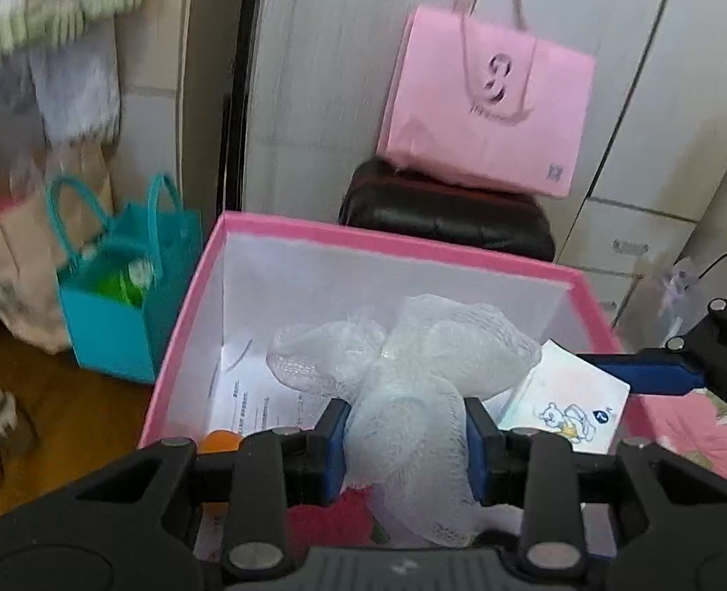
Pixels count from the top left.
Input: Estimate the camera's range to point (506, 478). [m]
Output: 0.100 m.
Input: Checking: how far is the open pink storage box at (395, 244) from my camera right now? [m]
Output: 0.262 m.
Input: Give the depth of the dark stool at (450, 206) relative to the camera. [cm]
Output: 79.2 cm.
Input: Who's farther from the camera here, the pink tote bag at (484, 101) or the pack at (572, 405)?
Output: The pink tote bag.
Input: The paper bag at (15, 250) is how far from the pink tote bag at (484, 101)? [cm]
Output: 82.5 cm.
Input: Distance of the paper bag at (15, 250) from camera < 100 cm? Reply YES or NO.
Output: YES.
